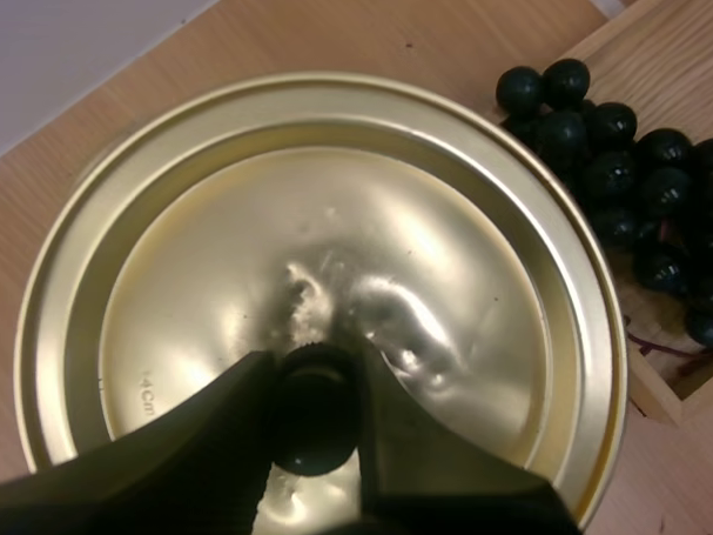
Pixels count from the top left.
Operator: Which is nearest the camera out of the point at (329,65) and the grapes @ (648,205)? Reply in plain English.
Robot: Comparing the point at (329,65) and the grapes @ (648,205), the smaller distance from the camera belongs to the grapes @ (648,205).
Operator: How far into the scene is the point at (658,435), counting from the camera, in inches? Reply in plain English.
Robot: Measured from the camera, the point at (658,435) is 8.4 inches away.
Operator: Is the point at (650,334) located more distant from the camera compared to the point at (6,182)? Answer yes or no.
Robot: No.
